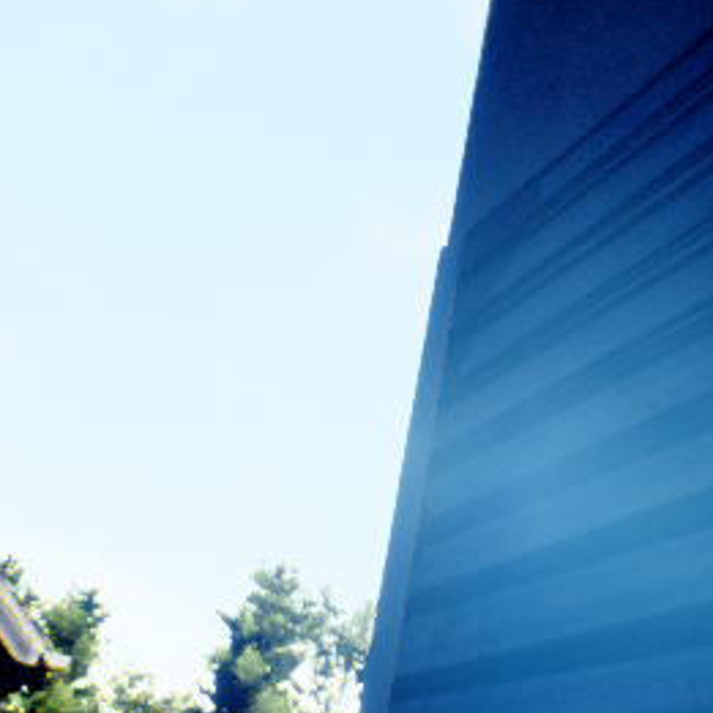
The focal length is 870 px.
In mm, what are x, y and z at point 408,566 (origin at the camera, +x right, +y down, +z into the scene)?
(161, 614, 2476)

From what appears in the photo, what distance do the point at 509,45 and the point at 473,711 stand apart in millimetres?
2651

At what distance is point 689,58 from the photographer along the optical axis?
2.35m

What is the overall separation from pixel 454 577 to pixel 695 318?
0.91m

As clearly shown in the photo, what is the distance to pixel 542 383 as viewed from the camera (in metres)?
2.29

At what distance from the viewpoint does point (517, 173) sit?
9.84ft

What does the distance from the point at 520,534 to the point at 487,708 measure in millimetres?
425

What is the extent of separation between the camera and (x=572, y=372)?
2.19 meters

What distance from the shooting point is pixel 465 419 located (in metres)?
2.58

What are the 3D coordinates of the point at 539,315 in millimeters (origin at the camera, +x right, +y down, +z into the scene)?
(531, -109, 2458)

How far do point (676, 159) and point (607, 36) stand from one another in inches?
32.4

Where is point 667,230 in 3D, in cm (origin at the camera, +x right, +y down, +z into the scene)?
(77, -30, 210)

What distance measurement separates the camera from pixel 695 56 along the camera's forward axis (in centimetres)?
233

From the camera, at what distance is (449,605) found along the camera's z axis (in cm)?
222

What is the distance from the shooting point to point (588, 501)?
1.90 metres

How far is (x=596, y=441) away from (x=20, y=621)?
863cm

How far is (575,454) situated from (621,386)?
19cm

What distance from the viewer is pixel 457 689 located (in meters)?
2.02
